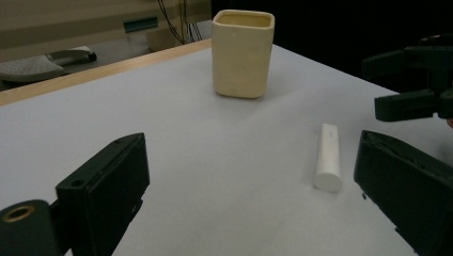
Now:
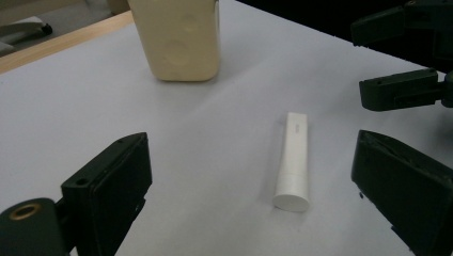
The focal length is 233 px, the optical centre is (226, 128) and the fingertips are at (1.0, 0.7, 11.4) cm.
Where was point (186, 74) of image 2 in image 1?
[241, 91]
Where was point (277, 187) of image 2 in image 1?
[316, 170]
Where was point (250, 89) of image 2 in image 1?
[290, 107]
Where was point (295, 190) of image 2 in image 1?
[331, 171]
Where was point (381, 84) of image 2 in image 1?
[392, 100]
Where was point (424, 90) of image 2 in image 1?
[424, 104]
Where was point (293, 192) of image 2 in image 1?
[330, 172]
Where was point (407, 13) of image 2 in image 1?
[406, 55]
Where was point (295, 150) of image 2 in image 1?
[330, 147]
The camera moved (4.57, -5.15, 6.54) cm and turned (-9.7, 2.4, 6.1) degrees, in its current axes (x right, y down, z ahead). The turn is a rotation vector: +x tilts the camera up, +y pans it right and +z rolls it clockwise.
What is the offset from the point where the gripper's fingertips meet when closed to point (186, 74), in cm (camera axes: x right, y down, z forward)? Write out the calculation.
In image 1: (241, 91)
Lens distortion: small
Corrected for the turn = (241, 91) rotated by (9.7, -2.4, -6.1) degrees = (225, 48)
Parallax in x = 225 - 186 = 39 px
Pixels from centre = 225 - 226 = -1 px
Depth = (focal length * move right - pixels from centre * move ahead) / parallax = (233 * 4.57 - (-1) * 6.54) / 39 = (1064.81 - (-6.54)) / 39 = 1071.35 / 39 = 27.5 cm
Right of the camera = (x - centre x) * depth / focal length = (186 - 226) * 27.5 / 233 = -4.7 cm
Down from the camera = (y - centre y) * depth / focal length = (74 - 128) * 27.5 / 233 = -6.4 cm
Offset = (right, down, depth) - fingertips = (-4.7, -6.4, 27.5) - (1.0, 0.7, 11.4) = (-5.7, -7.1, 16.1) cm
Is that point where the fingertips would close? no
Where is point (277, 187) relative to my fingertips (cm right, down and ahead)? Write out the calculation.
In image 1: (316, 170)
Lens distortion: small
Corrected for the turn = (316, 170) rotated by (9.7, -2.4, -6.1) degrees = (306, 121)
Parallax in y = 121 - 187 = -66 px
Pixels from centre = 121 - 128 = -7 px
Depth = (focal length * move down - pixels from centre * move ahead) / parallax = (233 * (-5.15) - (-7) * 6.54) / (-66) = (-1199.95 - (-45.78)) / (-66) = -1154.17 / (-66) = 17.5 cm
Right of the camera = (x - centre x) * depth / focal length = (277 - 226) * 17.5 / 233 = 3.8 cm
Down from the camera = (y - centre y) * depth / focal length = (187 - 128) * 17.5 / 233 = 4.4 cm
Offset = (right, down, depth) - fingertips = (3.8, 4.4, 17.5) - (1.0, 0.7, 11.4) = (2.8, 3.7, 6.1) cm
Is that point where the fingertips would close? no
